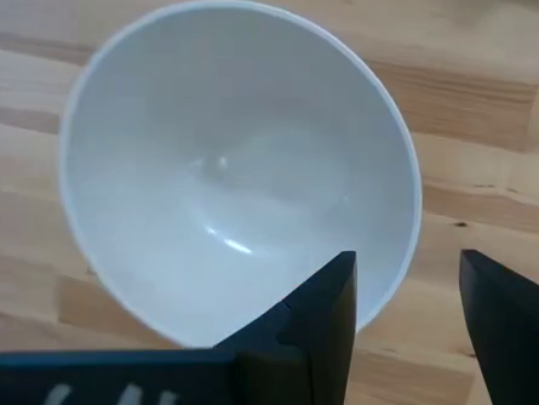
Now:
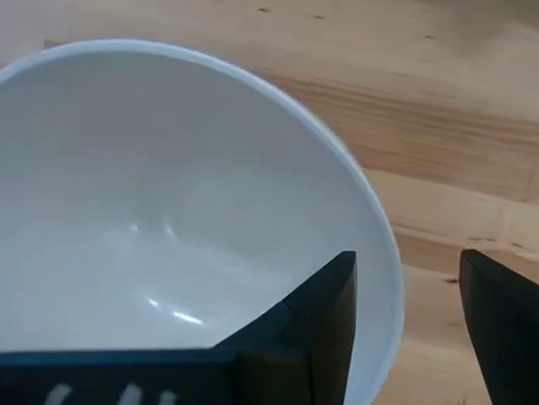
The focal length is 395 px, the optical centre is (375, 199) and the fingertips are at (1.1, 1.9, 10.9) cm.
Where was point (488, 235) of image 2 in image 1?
[489, 182]
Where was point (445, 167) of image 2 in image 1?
[451, 124]
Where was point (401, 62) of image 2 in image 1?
[414, 36]
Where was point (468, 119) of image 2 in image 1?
[469, 82]
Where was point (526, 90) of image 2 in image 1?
[516, 57]
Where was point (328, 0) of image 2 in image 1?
out of view
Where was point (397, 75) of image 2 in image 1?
[411, 47]
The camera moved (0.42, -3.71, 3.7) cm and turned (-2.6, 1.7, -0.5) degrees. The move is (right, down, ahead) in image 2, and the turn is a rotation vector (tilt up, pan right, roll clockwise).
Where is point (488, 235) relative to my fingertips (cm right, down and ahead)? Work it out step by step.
Match in image 1: (489, 182)
Lens distortion: small
Without the rotation = (489, 182) rotated by (2.6, -1.7, 0.5) degrees = (477, 165)
Shift in y = 165 - 235 = -70 px
Pixels from centre = 165 - 199 = -34 px
Depth = (focal length * move down - pixels from centre * move ahead) / shift = (395 * (-3.71) - (-34) * 3.7) / (-70) = (-1465.45 - (-125.8)) / (-70) = -1339.65 / (-70) = 19.1 cm
Right of the camera = (x - centre x) * depth / focal length = (488 - 375) * 19.1 / 395 = 5.5 cm
Down from the camera = (y - centre y) * depth / focal length = (235 - 199) * 19.1 / 395 = 1.7 cm
From the fingertips = (right, down, depth) - fingertips = (5.5, 1.7, 19.1) - (1.1, 1.9, 10.9) = (4.4, -0.2, 8.2) cm
Would closing now pinch that exact spot? no
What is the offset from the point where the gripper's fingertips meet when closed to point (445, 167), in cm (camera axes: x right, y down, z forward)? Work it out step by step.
Match in image 1: (451, 124)
Lens distortion: small
Without the rotation = (451, 124) rotated by (2.6, -1.7, 0.5) degrees = (440, 106)
Shift in y = 106 - 167 = -61 px
Pixels from centre = 106 - 199 = -93 px
Depth = (focal length * move down - pixels from centre * move ahead) / shift = (395 * (-3.71) - (-93) * 3.7) / (-61) = (-1465.45 - (-344.1)) / (-61) = -1121.35 / (-61) = 18.4 cm
Right of the camera = (x - centre x) * depth / focal length = (445 - 375) * 18.4 / 395 = 3.3 cm
Down from the camera = (y - centre y) * depth / focal length = (167 - 199) * 18.4 / 395 = -1.5 cm
From the fingertips = (right, down, depth) - fingertips = (3.3, -1.5, 18.4) - (1.1, 1.9, 10.9) = (2.2, -3.4, 7.5) cm
Would closing now pinch that exact spot? no
